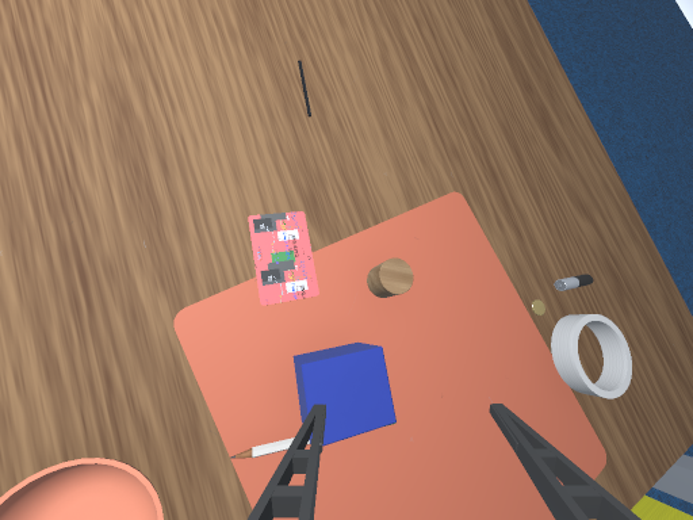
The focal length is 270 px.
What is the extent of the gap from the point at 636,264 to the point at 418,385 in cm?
39.7

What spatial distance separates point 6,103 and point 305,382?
33.3cm

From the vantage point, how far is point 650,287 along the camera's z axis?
397 millimetres

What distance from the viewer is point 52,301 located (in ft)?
0.669

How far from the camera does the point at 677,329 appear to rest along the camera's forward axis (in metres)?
0.392

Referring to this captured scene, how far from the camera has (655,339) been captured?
1.231ft

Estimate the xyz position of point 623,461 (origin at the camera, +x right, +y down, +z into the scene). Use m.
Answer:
(0.319, 0.231, 0.314)

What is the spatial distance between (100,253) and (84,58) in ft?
0.615

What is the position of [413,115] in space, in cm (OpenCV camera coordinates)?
(8.5, -18.3, 34.6)

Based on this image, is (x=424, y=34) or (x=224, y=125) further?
(x=424, y=34)

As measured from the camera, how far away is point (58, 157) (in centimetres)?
22.7

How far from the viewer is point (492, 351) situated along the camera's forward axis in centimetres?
29.8

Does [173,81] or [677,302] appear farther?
[677,302]

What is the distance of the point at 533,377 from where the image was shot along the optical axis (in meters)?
0.305

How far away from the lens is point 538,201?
0.373m

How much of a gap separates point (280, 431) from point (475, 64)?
527 millimetres

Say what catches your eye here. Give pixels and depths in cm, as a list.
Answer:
- card [283, 257]: 25.8 cm
- coin [538, 308]: 32.8 cm
- battery [573, 282]: 33.7 cm
- cylinder [390, 278]: 24.7 cm
- block [345, 389]: 18.8 cm

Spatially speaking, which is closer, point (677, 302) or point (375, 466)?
point (375, 466)
